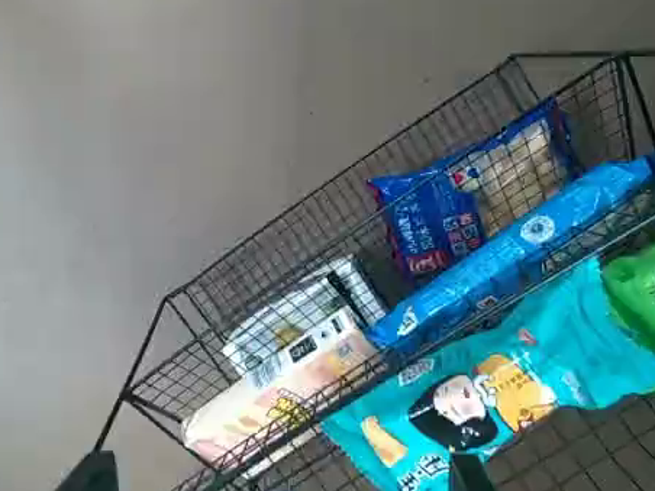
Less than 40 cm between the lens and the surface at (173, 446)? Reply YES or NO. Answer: NO.
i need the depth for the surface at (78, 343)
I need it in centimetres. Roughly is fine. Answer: Looks like 62 cm.
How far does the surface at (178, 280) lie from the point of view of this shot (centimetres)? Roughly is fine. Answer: 61 cm.
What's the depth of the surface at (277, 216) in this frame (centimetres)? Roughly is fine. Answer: Roughly 59 cm from the viewpoint.
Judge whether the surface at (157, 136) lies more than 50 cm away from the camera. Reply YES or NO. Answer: YES.
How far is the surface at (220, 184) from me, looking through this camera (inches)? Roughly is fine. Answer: Depth: 23 in.
